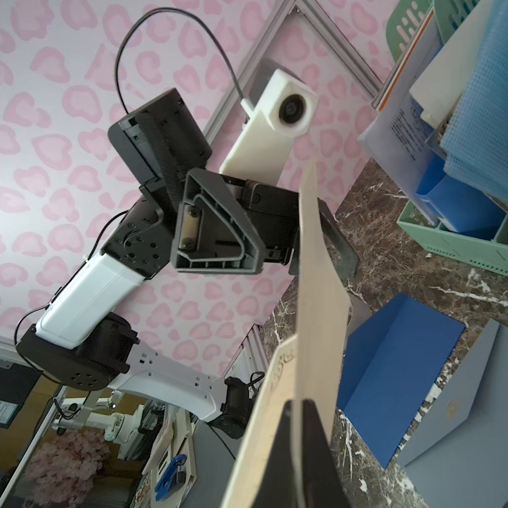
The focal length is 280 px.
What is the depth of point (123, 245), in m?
0.287
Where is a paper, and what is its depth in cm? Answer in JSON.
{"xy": [400, 348], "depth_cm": 46.4}
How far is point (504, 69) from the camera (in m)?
0.227
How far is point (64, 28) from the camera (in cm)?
56.6
